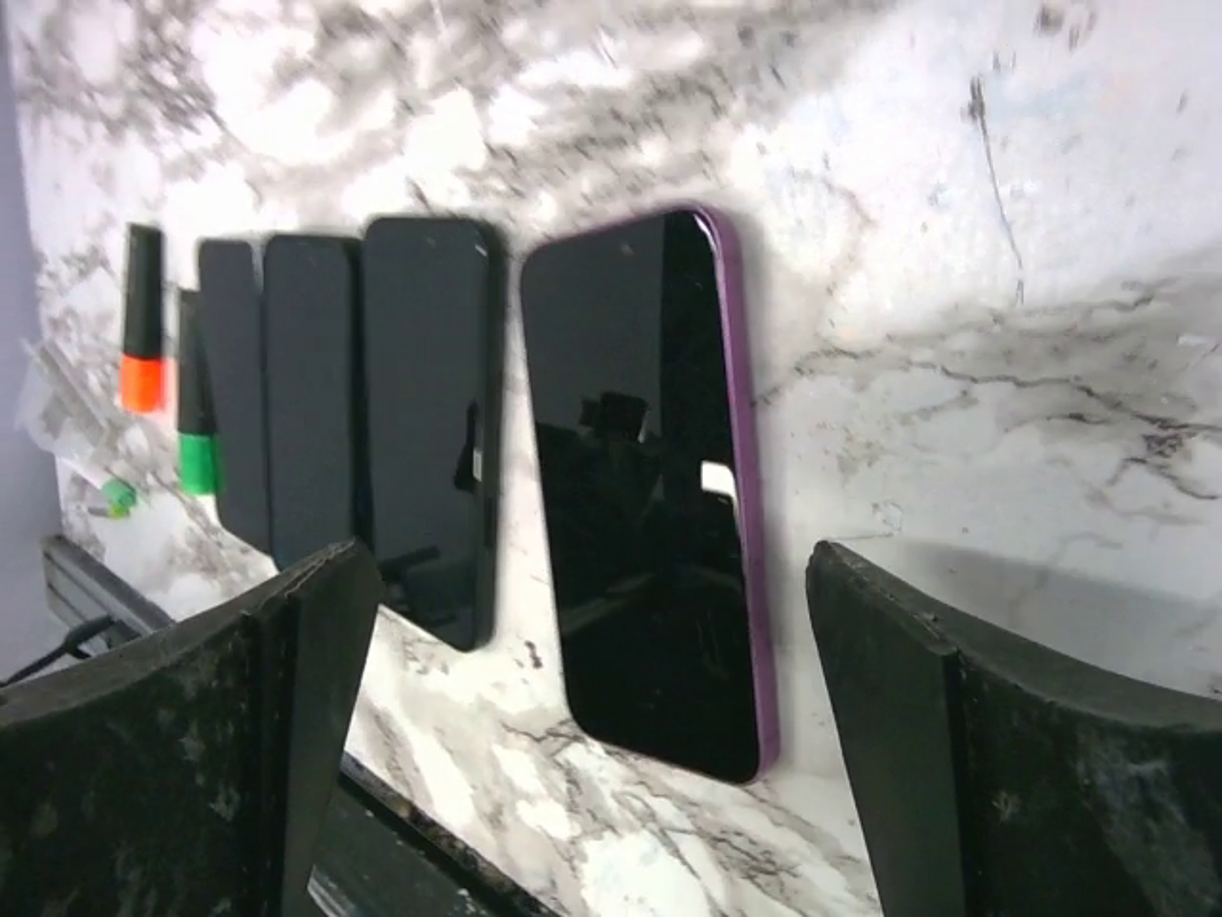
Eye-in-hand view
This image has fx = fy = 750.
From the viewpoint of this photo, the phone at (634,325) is 19.0 centimetres away.
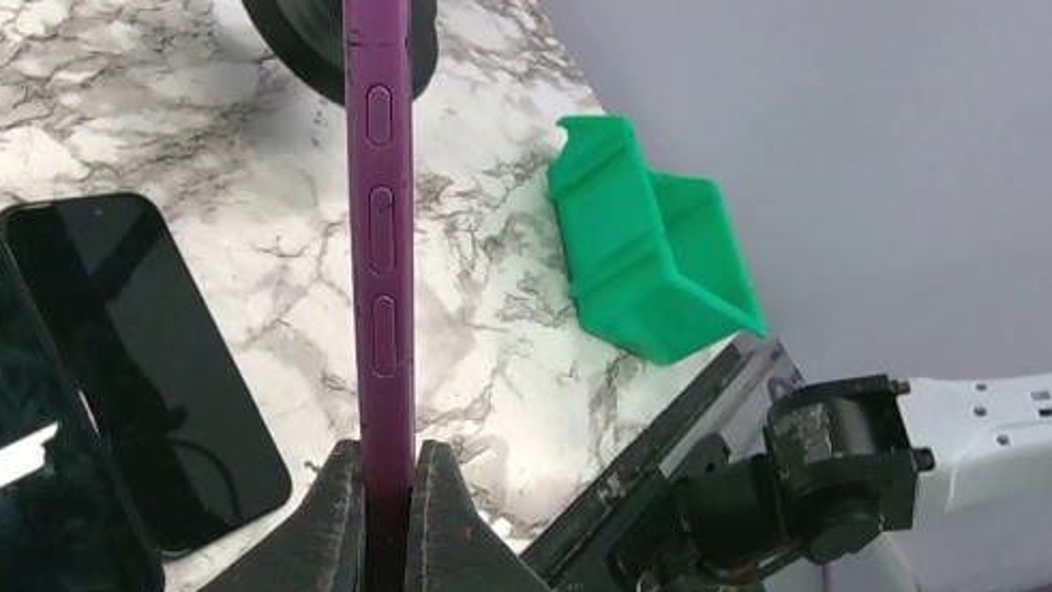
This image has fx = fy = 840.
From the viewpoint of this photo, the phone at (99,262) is 32.9 centimetres away.
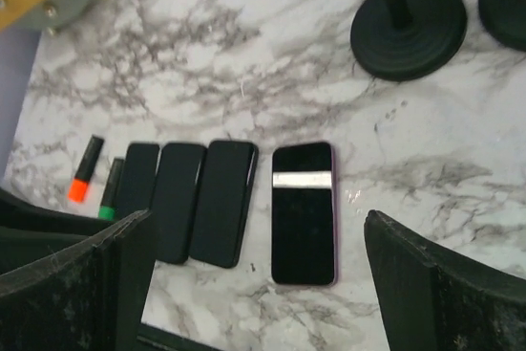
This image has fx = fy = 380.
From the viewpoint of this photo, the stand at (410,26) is 36.2 centimetres away.
